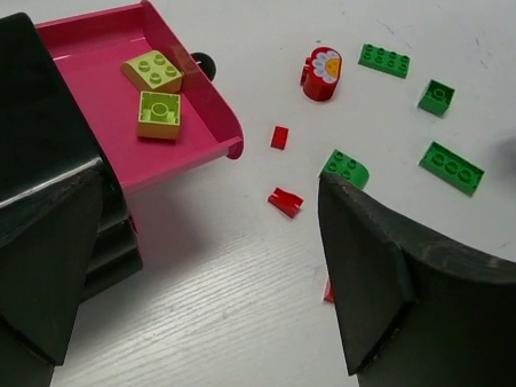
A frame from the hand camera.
Question: Can you estimate how long the small green brick seen at (x=439, y=160) is?
A) 10 cm
B) 15 cm
C) 6 cm
Answer: C

